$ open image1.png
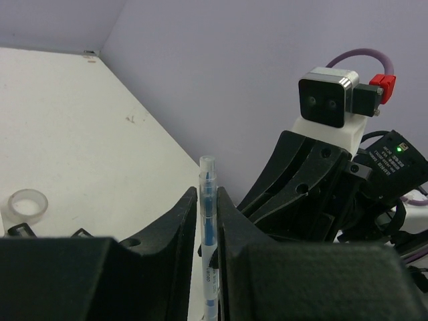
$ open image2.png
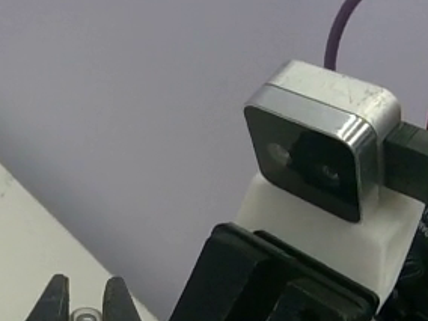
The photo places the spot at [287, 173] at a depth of one hundred ninety-four millimetres.
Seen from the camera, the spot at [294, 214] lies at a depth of one hundred ninety-nine millimetres.
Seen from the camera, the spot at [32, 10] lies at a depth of eight hundred fifty-seven millimetres.
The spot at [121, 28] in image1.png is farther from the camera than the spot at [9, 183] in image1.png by four hundred nine millimetres.
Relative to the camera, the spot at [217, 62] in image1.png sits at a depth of seven hundred twenty-one millimetres.
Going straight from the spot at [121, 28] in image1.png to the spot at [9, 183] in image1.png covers six hundred nine millimetres.
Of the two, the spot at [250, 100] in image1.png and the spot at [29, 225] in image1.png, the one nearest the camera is the spot at [29, 225] in image1.png.
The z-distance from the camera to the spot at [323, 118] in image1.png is two hundred nineteen millimetres.
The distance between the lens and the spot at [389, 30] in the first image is five hundred fifty-nine millimetres.
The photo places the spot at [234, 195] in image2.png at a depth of seven hundred eighty-four millimetres.
